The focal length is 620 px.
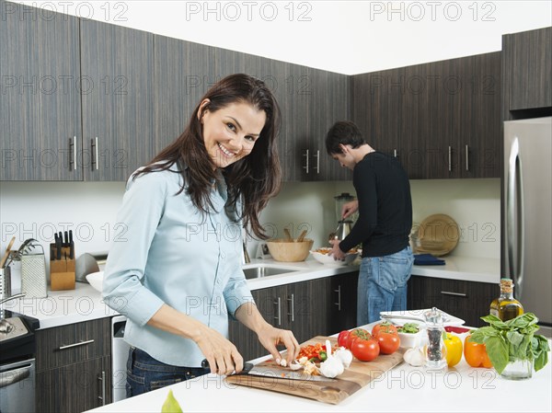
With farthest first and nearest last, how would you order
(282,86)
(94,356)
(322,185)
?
1. (322,185)
2. (282,86)
3. (94,356)

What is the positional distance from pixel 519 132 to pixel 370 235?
92 centimetres

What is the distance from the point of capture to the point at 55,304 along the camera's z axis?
8.42ft

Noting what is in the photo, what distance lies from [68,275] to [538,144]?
2.34 m

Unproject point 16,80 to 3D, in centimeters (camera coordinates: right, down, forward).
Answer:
(-106, -52, 253)

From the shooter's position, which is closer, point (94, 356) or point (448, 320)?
point (448, 320)

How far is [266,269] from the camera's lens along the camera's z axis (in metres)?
3.81

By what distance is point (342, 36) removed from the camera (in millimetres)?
4676

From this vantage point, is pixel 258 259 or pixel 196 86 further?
pixel 258 259

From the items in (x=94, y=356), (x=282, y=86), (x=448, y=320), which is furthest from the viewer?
(x=282, y=86)

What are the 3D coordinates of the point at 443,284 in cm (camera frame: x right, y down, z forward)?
(96, 45, 353)

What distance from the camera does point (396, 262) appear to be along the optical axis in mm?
3369

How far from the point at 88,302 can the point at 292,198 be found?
1997 millimetres

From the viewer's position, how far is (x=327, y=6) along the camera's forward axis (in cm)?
459

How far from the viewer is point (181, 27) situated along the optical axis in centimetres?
367

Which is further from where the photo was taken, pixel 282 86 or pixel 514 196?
pixel 282 86

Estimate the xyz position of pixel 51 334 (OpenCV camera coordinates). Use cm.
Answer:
(-84, 48, 233)

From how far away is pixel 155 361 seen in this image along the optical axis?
5.49 feet

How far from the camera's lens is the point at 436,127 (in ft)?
12.4

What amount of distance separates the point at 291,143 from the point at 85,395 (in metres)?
1.94

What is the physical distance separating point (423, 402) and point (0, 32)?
2124mm

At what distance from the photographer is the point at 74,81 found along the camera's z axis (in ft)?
8.93

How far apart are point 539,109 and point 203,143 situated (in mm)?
2219
